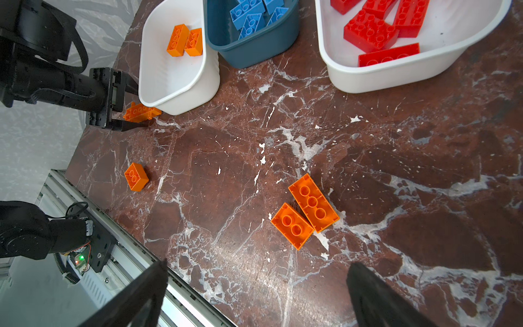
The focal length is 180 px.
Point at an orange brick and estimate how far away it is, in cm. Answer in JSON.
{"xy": [322, 216], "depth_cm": 22.8}
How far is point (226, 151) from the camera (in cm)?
32.9
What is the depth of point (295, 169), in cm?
27.2
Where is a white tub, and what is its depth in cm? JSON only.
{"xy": [460, 22], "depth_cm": 21.8}
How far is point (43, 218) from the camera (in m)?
0.35
